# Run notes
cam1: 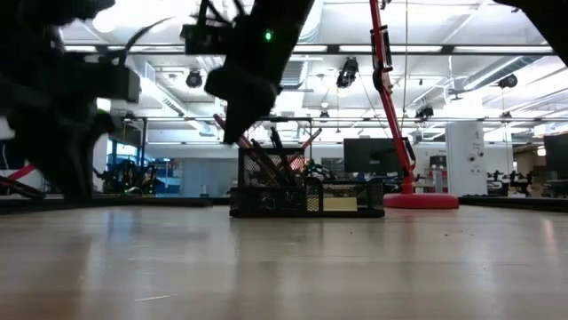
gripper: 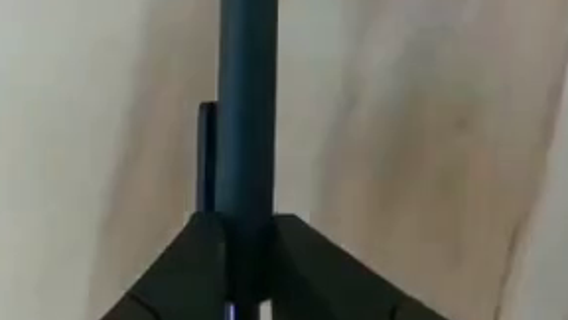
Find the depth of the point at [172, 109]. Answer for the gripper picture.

~13.3 centimetres

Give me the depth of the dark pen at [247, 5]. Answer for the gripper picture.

~10.2 centimetres

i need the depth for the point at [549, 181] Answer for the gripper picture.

~13.6 centimetres

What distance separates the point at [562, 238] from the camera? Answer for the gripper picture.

~13.7 centimetres

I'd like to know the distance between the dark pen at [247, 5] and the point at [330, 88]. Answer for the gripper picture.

~3.7 centimetres

